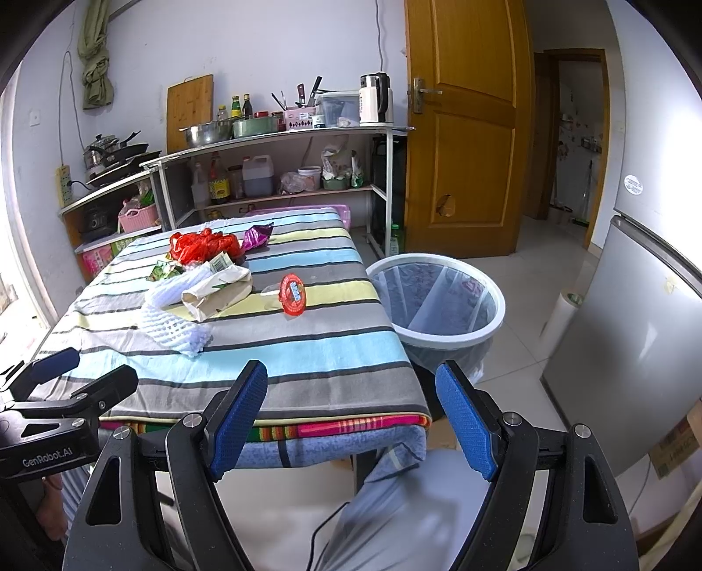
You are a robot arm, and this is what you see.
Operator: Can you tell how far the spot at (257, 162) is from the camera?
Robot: Close to 120.3 cm.
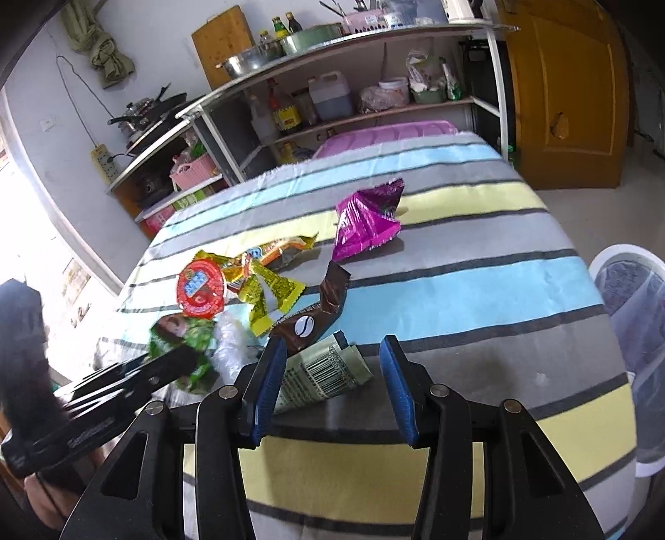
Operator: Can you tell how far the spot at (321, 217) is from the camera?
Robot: Close to 25.4 cm.
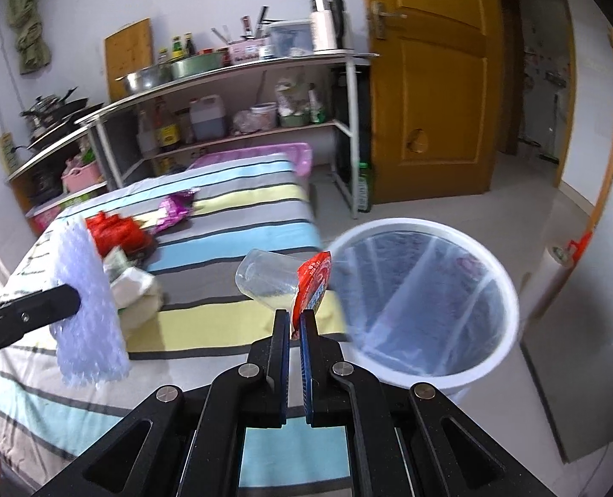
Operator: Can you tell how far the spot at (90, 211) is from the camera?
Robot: Close to 41.1 cm.
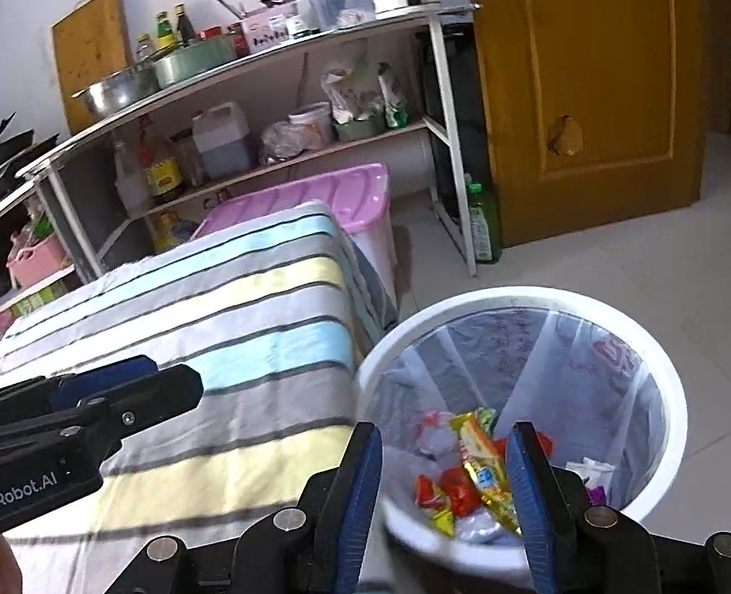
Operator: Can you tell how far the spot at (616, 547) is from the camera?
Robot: Close to 5.7 cm.
